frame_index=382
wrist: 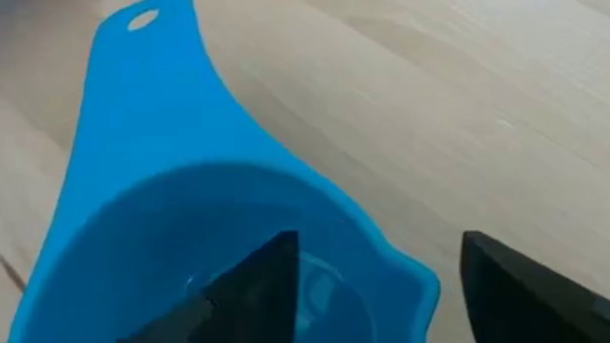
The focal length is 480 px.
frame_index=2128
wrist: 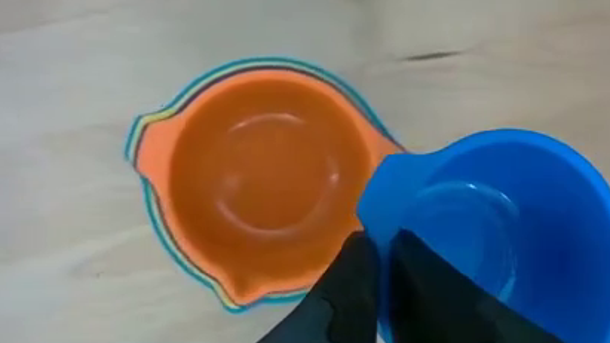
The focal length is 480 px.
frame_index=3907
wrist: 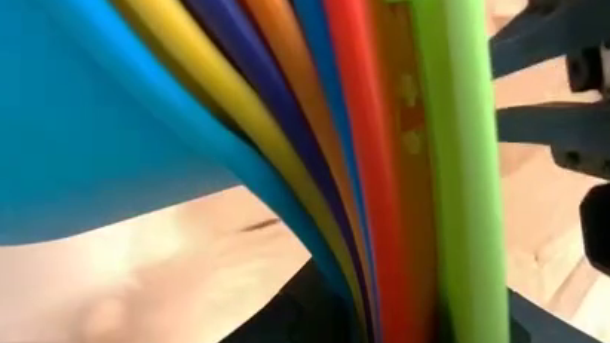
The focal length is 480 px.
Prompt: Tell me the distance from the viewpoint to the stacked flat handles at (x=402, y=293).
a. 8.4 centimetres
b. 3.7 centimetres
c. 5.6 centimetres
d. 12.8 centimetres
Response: c

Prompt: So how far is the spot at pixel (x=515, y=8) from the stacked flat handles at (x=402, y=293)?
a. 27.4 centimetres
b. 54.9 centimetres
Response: b

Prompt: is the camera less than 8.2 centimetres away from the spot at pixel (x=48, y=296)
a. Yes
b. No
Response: b

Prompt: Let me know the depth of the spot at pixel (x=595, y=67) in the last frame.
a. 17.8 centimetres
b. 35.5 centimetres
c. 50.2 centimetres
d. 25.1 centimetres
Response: a

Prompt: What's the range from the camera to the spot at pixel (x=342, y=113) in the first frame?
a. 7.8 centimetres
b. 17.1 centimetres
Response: b

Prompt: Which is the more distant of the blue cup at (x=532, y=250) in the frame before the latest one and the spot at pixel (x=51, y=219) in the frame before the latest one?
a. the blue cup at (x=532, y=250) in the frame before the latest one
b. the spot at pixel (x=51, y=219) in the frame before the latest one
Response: b

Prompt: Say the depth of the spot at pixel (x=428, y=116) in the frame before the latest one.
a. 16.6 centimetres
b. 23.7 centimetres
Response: b

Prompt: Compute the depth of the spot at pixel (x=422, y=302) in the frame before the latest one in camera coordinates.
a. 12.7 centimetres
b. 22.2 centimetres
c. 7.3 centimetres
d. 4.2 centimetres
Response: c

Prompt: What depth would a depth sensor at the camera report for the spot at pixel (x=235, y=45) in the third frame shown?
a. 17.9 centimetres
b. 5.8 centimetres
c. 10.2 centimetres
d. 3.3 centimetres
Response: b

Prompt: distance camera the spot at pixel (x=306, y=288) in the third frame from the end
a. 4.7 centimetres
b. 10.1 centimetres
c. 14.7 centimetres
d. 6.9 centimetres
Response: c

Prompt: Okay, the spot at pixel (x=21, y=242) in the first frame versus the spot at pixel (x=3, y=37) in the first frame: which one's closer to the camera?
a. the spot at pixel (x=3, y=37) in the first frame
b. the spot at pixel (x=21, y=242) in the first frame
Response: b

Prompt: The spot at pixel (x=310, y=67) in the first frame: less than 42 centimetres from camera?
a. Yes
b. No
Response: a

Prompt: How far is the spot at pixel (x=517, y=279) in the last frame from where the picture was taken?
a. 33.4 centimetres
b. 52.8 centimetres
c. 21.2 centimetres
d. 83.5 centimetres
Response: a

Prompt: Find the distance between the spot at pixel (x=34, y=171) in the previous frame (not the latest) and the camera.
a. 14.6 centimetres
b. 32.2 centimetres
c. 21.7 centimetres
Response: c

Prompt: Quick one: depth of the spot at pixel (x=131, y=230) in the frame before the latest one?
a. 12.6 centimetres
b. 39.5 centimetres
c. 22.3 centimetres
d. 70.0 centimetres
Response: c

